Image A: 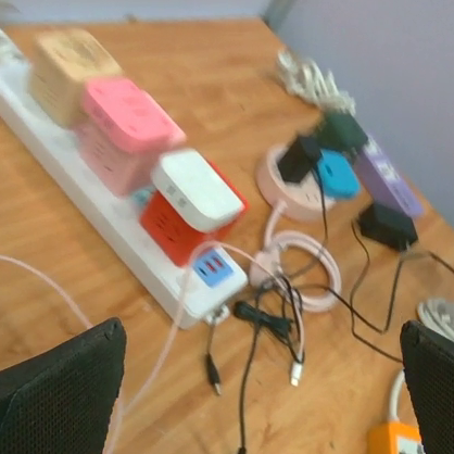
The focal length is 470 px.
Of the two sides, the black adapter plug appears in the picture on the right.
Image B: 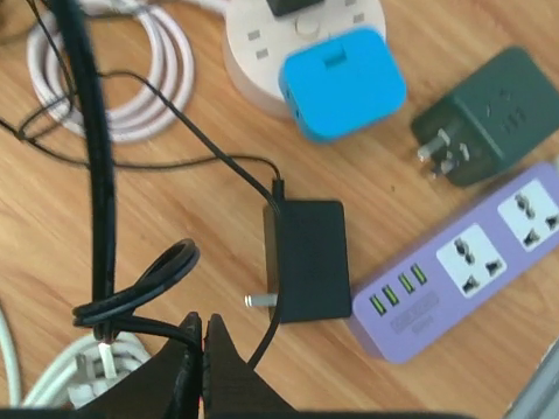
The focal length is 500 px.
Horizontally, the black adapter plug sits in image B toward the right.
